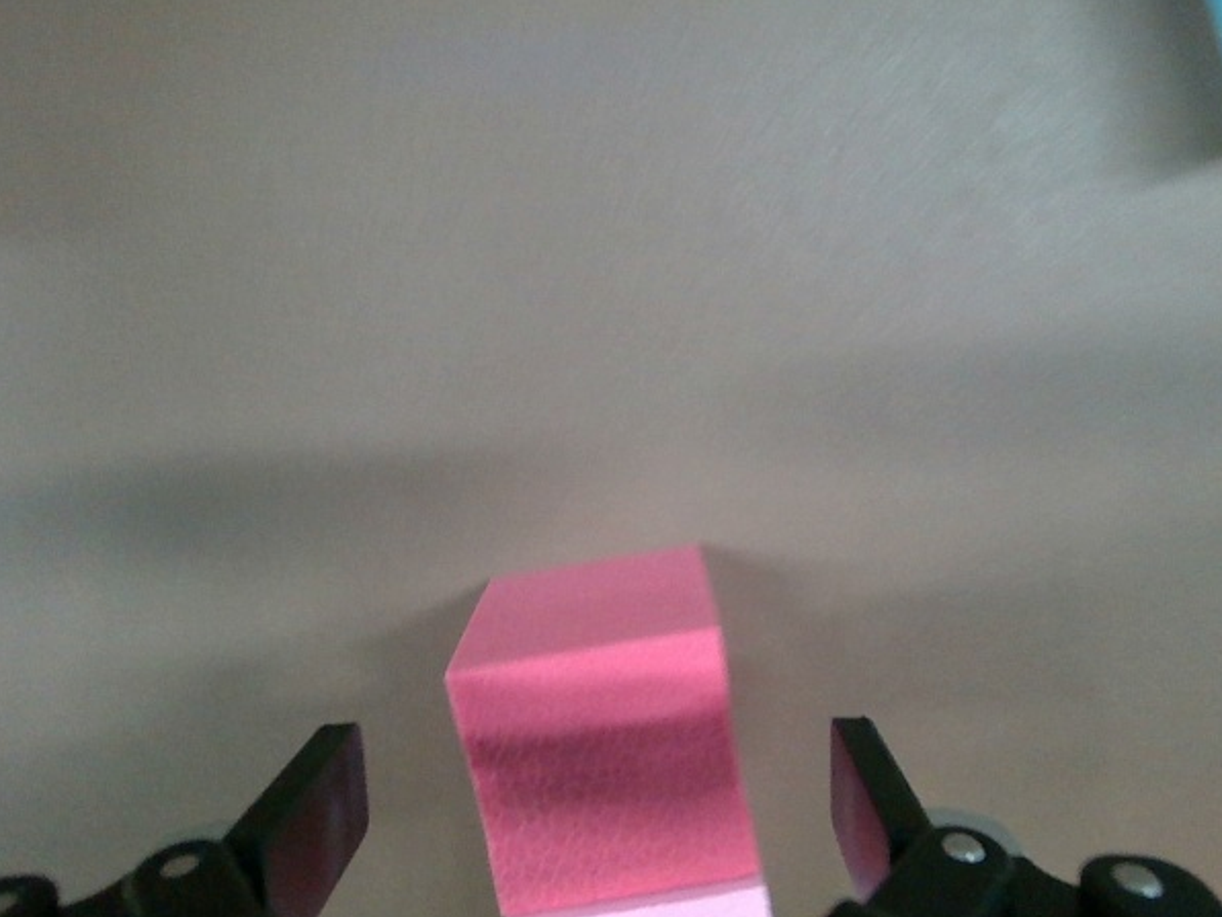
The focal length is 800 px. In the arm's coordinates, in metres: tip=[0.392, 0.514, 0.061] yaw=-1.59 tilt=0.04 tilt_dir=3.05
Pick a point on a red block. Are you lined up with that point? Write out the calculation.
Red block: pixel (597, 755)
Going straight down, the gripper lands at: (600, 731)
Error right in the picture ≈ -0.001 m
Error up in the picture ≈ -0.002 m
Picture right, in the arm's axes = (cos(yaw), sin(yaw)) = (cos(-1.59), sin(-1.59)) = (-0.019, -1.000)
Picture up, in the arm's axes = (-sin(yaw), cos(yaw)) = (1.000, -0.019)
Move = error right × picture right + error up × picture up = -0.001 × (-0.019, -1.000) + (-0.002) × (1.000, -0.019) = (-0.002, 0.001) m
Goal = tip + move = (0.392, 0.514) + (-0.002, 0.001) = (0.390, 0.515) m
Length of the move = √((-0.002)² + 0.001²) = 0.002 m
Lined up (within 0.02 m)? 0.002 < 0.02, so yes
